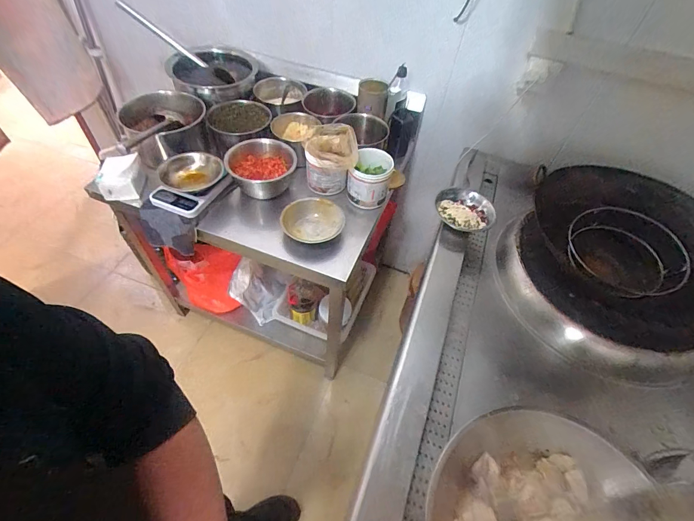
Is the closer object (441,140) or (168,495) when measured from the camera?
(168,495)

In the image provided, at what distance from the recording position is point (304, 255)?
3.053 feet

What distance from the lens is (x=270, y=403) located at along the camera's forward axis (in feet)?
4.668

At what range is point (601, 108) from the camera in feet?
3.456

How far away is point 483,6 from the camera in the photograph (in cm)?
98.4

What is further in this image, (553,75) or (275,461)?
(275,461)

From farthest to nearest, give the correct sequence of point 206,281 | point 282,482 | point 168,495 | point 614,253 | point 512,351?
point 206,281 → point 282,482 → point 614,253 → point 512,351 → point 168,495

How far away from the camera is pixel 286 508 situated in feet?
3.877

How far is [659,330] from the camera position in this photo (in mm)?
776

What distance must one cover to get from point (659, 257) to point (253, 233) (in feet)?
3.505

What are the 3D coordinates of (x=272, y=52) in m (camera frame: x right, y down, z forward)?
(-0.260, -0.728, 1.239)

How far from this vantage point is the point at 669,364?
2.494 feet

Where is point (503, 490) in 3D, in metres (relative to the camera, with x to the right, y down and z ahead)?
(0.256, 0.376, 0.578)

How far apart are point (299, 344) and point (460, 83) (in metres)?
1.104

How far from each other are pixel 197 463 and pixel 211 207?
2.620 ft

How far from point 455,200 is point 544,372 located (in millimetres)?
489

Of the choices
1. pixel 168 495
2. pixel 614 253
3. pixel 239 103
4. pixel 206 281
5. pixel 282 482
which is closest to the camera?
pixel 168 495

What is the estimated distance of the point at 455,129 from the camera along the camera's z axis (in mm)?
1290

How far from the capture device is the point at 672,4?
0.861 m

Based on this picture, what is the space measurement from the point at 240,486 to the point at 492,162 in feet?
4.559

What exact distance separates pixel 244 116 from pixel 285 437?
3.837 feet

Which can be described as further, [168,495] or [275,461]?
[275,461]

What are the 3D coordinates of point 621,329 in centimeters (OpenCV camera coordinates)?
(63.3, 15.9, 81.6)
